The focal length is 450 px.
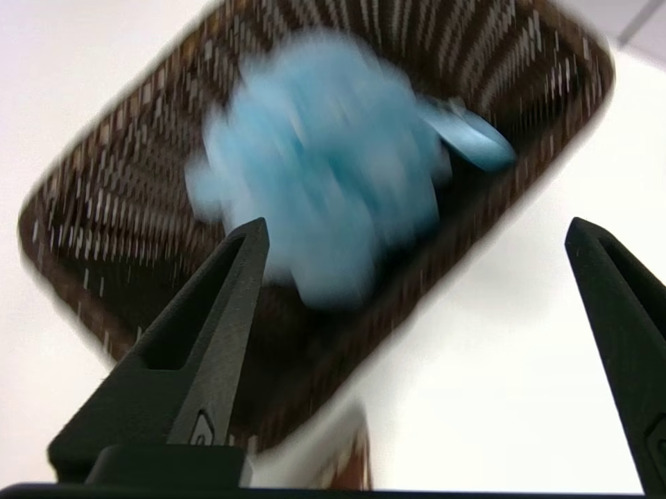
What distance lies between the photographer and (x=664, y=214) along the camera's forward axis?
1.057ft

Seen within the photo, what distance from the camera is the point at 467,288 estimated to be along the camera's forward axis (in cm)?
32.9

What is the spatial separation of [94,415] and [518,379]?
0.304 meters

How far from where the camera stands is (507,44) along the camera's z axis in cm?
29.2

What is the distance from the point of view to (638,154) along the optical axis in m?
0.331

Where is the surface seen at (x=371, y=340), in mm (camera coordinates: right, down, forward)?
(20, 47, 233)

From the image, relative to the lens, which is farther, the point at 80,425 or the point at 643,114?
the point at 643,114

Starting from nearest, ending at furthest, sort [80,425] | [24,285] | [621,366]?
[80,425] → [621,366] → [24,285]

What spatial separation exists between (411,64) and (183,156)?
193mm

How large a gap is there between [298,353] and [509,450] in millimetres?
167

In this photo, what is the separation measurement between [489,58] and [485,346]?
0.676 ft

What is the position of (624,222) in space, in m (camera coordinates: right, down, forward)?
(0.222, -0.020, 0.324)

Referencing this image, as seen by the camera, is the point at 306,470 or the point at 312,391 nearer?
the point at 312,391

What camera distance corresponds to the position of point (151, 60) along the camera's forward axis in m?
0.407

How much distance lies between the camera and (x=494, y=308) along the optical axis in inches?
12.79

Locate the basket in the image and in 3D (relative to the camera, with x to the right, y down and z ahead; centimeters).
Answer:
(102,208), at (-15.0, -2.6, 31.2)

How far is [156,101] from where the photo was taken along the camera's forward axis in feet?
0.990

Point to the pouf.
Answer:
(325, 172)

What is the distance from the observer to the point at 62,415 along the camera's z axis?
1.182 ft
